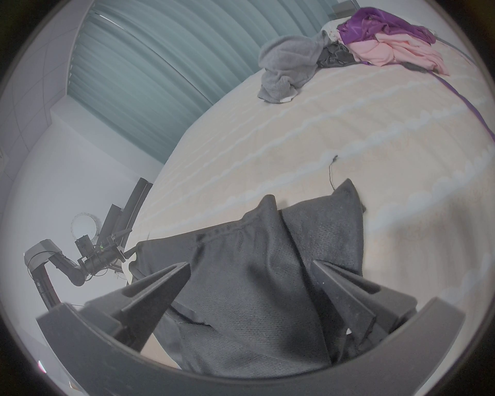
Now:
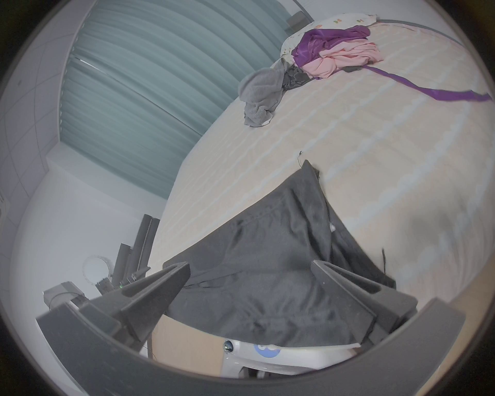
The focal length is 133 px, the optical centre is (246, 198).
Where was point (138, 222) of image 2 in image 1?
[132, 185]
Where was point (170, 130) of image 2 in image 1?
[181, 94]
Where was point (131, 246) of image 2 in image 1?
[122, 208]
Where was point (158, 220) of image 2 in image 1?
[151, 186]
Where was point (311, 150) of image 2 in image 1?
[355, 159]
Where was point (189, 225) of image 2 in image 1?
[167, 209]
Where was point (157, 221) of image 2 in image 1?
[149, 188]
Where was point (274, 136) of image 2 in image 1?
[295, 120]
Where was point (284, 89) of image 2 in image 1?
[319, 65]
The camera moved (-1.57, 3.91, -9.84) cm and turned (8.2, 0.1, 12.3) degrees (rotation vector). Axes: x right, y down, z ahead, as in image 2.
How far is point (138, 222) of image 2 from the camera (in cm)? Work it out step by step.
In image 1: (132, 185)
Lens distortion: too large to triangulate
Depth by eye ≈ 192.0 cm
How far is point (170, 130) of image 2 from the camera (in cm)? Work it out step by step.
In image 1: (181, 94)
Lens distortion: too large to triangulate
Depth by eye ≈ 146.3 cm
